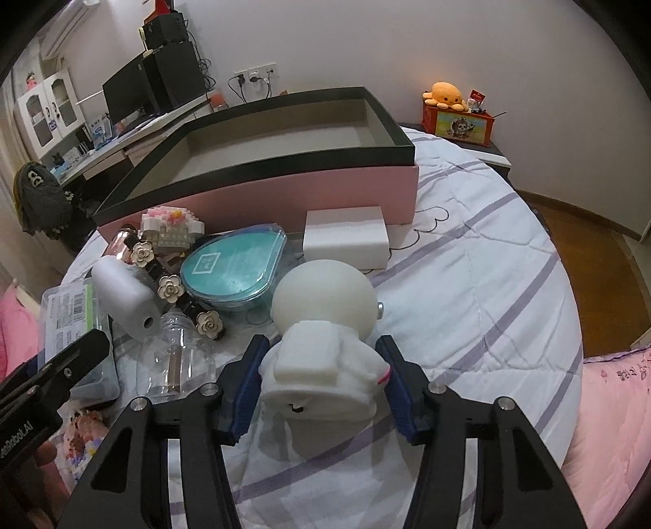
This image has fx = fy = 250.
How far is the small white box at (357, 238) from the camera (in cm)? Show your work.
Real size ≈ 4.8 cm
Opposite edges: (303, 242), (387, 236)
Size in pixels = sqrt((387 - 303)^2 + (242 - 236)^2) = 84 px
Depth = focal length * real size / size in pixels = 250 * 4.8 / 84 = 14.3 cm
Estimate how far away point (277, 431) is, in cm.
10.0
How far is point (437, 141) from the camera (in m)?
0.250
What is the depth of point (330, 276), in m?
0.103
